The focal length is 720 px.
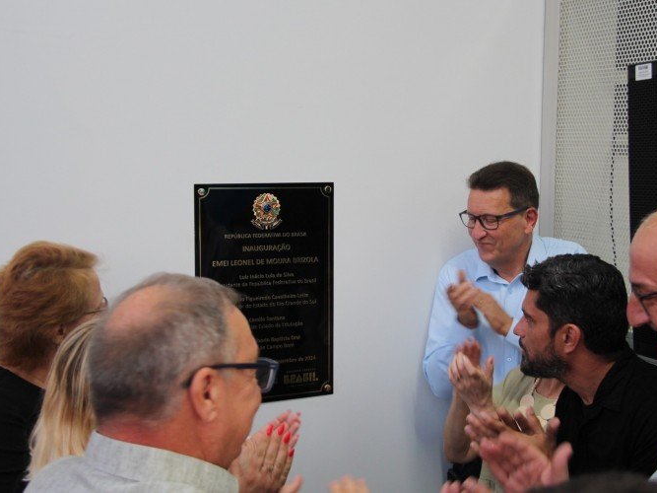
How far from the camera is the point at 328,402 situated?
3.11 m

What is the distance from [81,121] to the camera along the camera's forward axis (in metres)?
2.61

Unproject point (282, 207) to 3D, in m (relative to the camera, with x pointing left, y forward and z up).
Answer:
(0.19, 2.94, 0.16)

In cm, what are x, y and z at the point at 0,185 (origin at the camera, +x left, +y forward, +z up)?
(115, 253, 21)

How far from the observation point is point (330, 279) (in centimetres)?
306

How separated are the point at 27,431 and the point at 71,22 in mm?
1420

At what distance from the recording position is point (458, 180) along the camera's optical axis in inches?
129

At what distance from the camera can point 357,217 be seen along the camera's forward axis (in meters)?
3.09

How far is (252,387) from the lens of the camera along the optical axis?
1402 mm

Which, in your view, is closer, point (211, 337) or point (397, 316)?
point (211, 337)

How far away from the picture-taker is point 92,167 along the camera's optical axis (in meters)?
2.64

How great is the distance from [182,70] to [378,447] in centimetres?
182

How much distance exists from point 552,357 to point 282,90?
1470mm

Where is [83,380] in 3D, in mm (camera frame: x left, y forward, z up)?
(563, 1653, -307)

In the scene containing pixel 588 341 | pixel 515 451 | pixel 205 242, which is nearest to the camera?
pixel 515 451

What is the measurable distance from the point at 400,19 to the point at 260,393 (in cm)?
213

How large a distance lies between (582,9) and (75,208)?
2.33m

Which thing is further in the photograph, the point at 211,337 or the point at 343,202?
the point at 343,202

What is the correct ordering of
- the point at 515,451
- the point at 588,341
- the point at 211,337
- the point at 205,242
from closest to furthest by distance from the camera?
the point at 211,337, the point at 515,451, the point at 588,341, the point at 205,242

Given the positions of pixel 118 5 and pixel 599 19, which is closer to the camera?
pixel 118 5

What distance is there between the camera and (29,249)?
2.24 m

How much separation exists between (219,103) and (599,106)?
1.65m

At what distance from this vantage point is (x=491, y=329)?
3.06 m
